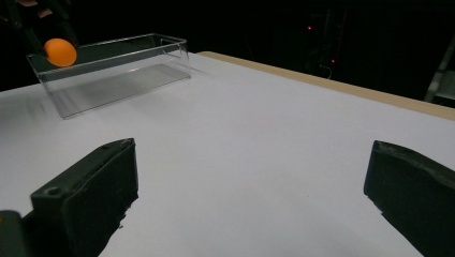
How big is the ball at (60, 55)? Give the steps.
Physical size ~ 4.1 cm
Opposite edges: (60, 39), (60, 66)
Size in pixels = 66 - 39 = 27 px
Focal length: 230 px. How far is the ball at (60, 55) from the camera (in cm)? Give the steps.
Depth = focal length * physical size / size in pixels = 230 * 4.1 / 27 = 34.9 cm
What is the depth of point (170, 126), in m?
0.34
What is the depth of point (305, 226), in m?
0.19
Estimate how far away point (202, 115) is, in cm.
36.6
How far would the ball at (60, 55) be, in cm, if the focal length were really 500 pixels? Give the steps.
Depth = focal length * physical size / size in pixels = 500 * 4.1 / 27 = 75.9 cm
